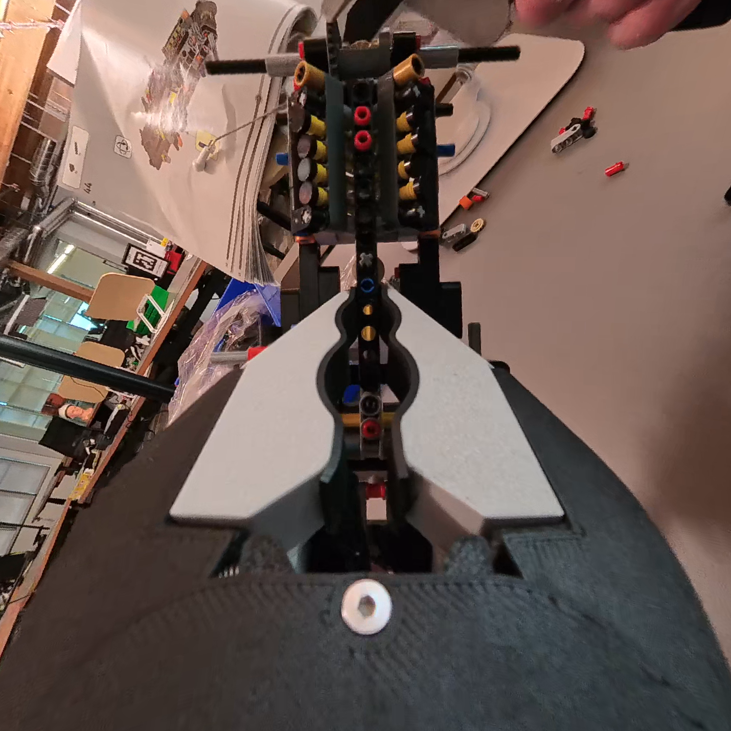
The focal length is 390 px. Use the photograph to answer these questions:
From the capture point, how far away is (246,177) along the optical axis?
308 mm

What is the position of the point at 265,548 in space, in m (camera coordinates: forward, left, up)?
(0.061, 0.015, -0.027)

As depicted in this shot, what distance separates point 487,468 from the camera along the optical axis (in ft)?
0.238

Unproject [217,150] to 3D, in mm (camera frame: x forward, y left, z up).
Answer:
(308, 121, 176)

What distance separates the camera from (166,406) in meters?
3.570

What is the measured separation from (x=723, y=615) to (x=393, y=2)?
28.5cm

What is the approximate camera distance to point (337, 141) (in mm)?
128

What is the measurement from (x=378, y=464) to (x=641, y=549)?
8.6 cm

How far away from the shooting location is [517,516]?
65 millimetres

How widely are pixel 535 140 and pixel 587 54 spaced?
0.255 feet

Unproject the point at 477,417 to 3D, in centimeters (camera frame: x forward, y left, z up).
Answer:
(8.2, -2.3, -1.0)

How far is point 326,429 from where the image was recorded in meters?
0.080

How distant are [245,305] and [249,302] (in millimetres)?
11

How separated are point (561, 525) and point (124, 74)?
0.438 meters

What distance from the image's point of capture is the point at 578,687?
0.046 metres

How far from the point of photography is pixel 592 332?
0.737 ft

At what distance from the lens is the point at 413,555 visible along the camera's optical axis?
0.162 meters

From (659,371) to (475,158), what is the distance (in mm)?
273
